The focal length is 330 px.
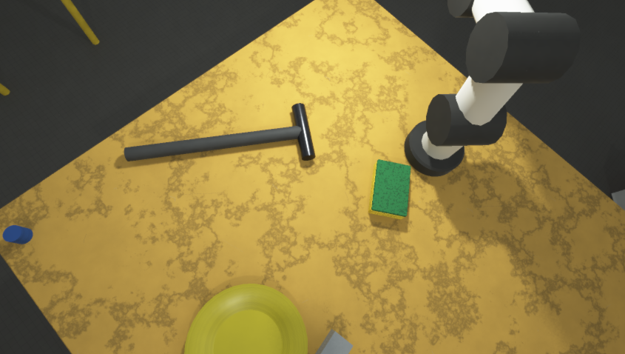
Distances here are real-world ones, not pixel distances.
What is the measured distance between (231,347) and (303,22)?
657mm

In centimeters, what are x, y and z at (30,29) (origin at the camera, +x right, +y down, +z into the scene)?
(-117.0, -61.0, 137.3)

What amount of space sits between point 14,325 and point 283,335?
1032 mm

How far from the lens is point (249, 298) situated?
1.733 feet

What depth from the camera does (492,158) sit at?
0.672 meters

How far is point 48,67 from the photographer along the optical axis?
132.4 cm

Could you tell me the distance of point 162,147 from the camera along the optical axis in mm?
583

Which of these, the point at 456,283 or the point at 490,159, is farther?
the point at 490,159

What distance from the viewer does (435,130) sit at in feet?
1.793

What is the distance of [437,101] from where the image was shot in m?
0.536

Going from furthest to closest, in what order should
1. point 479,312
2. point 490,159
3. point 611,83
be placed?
point 611,83 → point 490,159 → point 479,312

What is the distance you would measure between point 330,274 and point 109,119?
3.771 feet

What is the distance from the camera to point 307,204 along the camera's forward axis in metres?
0.601

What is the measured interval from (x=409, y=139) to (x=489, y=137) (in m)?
0.145

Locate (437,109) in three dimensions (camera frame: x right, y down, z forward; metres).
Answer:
(0.203, -0.109, 0.537)

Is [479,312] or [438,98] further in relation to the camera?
[479,312]

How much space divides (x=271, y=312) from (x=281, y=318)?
1.9 centimetres

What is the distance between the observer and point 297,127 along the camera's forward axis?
62.3cm

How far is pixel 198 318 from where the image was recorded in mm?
506

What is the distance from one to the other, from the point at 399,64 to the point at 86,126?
1.178 metres

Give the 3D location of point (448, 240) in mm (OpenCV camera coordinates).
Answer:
(249, 116, 605)

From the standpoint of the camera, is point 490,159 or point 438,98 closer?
point 438,98

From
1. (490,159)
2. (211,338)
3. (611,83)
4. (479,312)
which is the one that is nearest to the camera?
(211,338)
